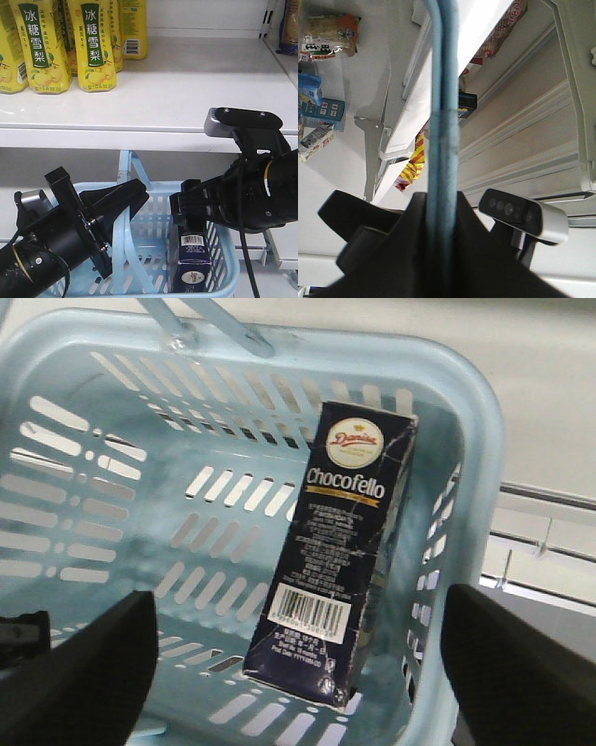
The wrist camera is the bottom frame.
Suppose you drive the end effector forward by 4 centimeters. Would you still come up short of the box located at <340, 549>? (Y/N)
Y.

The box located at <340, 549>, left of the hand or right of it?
right

